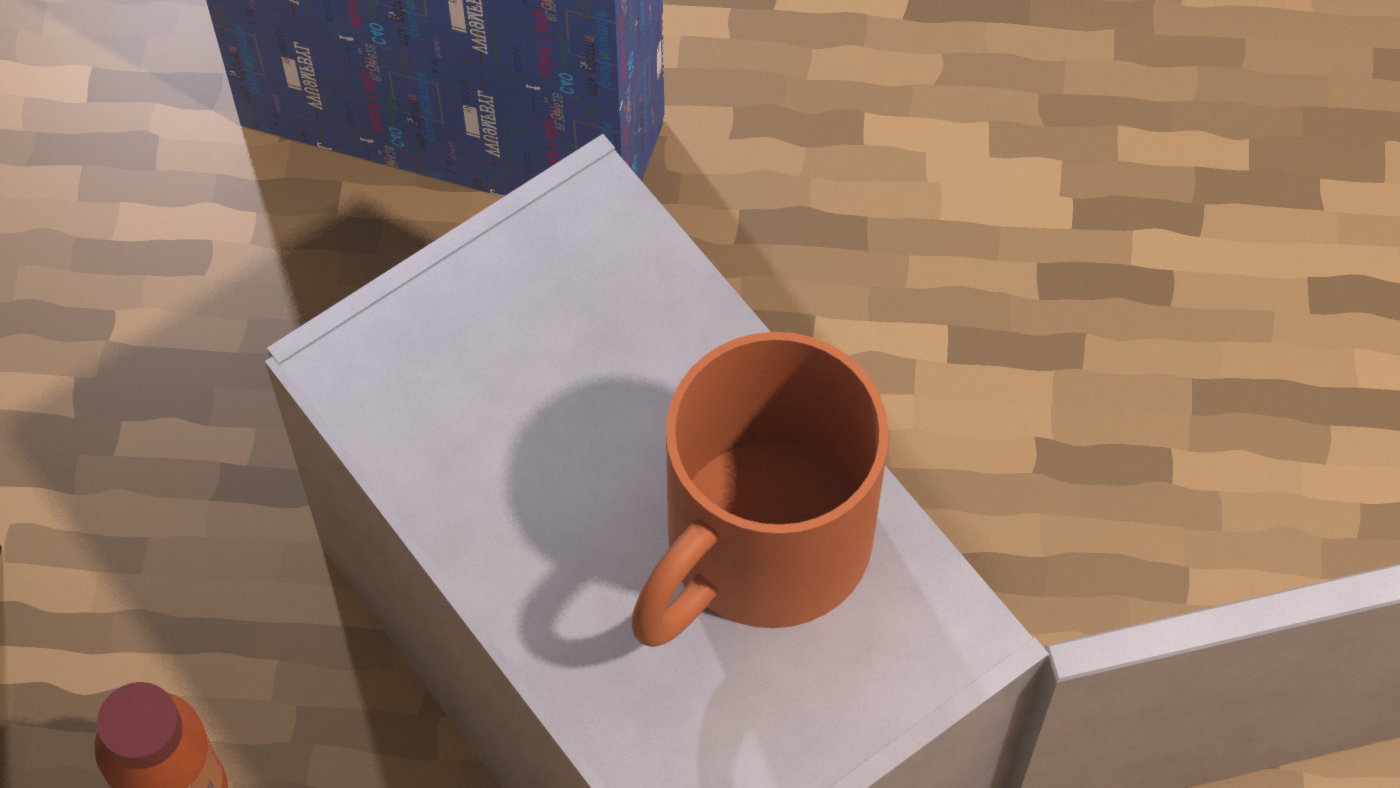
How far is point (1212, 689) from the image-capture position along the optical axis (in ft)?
3.337

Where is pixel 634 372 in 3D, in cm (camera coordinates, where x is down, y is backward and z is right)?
(-0.8, -101.6, -2.4)

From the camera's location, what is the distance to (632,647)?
97.0 cm

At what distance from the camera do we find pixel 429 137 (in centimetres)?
122.2

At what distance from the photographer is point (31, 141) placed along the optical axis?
126.2cm

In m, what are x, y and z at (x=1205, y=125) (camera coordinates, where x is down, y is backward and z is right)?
(-0.122, -1.268, 0.229)

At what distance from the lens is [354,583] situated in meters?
1.154

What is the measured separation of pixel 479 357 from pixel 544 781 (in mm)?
157

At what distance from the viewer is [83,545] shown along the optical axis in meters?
1.176

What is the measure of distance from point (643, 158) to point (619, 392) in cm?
25.0

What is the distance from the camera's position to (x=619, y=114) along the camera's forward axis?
115.5cm

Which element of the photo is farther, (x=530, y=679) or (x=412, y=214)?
(x=412, y=214)

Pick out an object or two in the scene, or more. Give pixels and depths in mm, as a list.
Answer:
- bottle (154,741): 1047 mm

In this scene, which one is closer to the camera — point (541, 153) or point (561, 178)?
point (561, 178)

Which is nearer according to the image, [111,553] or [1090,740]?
[1090,740]

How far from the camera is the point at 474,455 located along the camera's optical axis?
1002 millimetres

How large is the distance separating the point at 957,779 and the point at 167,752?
0.296 m

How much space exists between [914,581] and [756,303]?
10.73 inches
